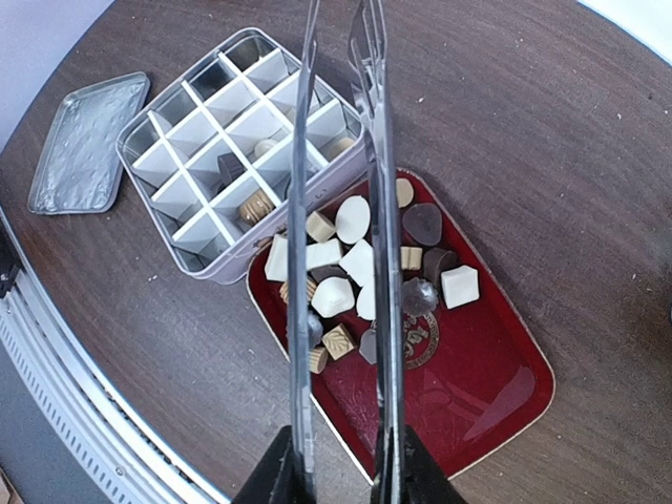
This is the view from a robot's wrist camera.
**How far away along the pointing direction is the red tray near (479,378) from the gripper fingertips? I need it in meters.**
Something like 0.135 m.

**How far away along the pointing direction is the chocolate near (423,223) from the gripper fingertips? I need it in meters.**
Something like 0.195 m.

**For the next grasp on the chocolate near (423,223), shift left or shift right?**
Looks like right.

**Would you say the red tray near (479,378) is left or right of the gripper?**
I'd say right.

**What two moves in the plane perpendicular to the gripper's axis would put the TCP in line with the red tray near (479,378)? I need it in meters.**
It's 0.109 m right and 0.113 m down in the gripper's frame.

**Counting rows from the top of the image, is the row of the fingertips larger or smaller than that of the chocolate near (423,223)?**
The row number is larger for the fingertips.

